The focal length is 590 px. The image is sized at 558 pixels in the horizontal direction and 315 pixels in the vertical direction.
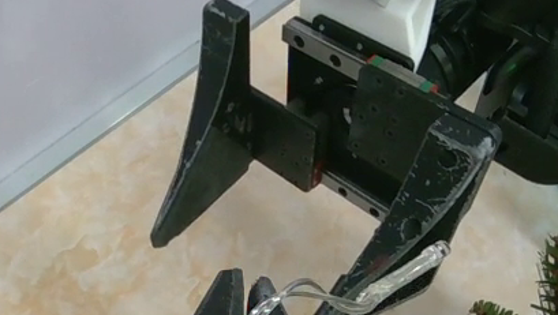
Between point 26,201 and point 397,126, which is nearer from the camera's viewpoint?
point 397,126

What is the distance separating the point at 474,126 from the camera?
0.219 meters

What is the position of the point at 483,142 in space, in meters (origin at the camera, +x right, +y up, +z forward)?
(0.072, 0.005, 0.214)

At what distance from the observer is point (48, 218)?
50.4cm

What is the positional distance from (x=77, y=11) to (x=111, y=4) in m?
0.035

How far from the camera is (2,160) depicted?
52.1 cm

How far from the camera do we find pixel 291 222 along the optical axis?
53.3 centimetres

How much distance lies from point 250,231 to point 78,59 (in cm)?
21.4

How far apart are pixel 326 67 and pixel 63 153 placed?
34.9 cm

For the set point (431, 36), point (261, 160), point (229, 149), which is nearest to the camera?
point (431, 36)

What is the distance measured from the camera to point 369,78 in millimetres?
243

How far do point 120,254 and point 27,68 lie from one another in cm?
17.1

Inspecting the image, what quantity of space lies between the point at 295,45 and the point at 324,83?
0.081 feet

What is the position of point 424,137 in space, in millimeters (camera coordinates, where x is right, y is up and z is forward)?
(57, 8, 239)

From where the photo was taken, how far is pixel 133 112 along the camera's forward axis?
57.3 cm

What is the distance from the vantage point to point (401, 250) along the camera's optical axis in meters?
0.238

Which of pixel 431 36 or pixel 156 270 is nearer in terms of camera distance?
pixel 431 36

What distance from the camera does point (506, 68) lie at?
0.991 ft

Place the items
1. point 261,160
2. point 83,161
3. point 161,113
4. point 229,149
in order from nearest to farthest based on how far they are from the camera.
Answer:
1. point 229,149
2. point 261,160
3. point 83,161
4. point 161,113

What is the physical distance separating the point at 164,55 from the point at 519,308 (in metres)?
0.416

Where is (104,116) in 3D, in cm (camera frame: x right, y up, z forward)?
(-17.0, 3.9, 56.9)

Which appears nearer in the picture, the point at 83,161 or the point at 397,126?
the point at 397,126

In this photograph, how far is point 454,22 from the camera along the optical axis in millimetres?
284
